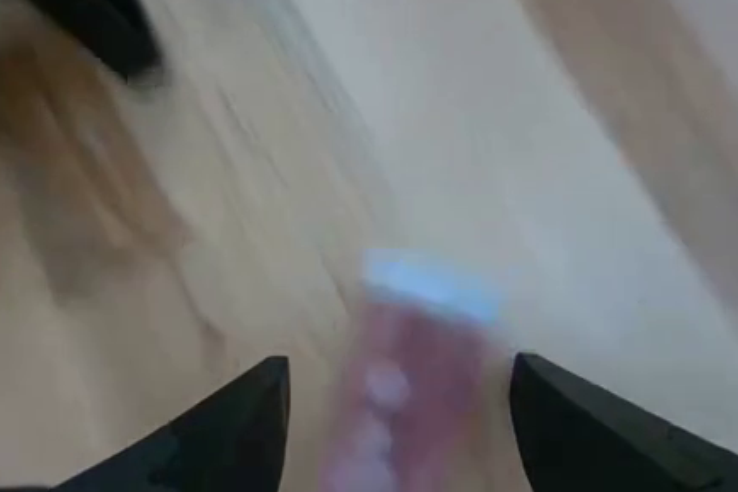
- Distance between end-effector fingertips and the pink medicine bottle @ (386,400)? In millimeters, please.
- 10 millimeters.
